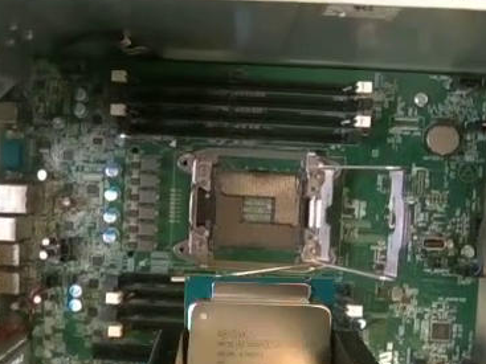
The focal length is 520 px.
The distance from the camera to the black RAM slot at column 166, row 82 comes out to 13 inches.
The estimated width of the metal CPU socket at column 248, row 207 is 3 inches.
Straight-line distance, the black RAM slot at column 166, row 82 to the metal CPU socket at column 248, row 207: 4 inches.
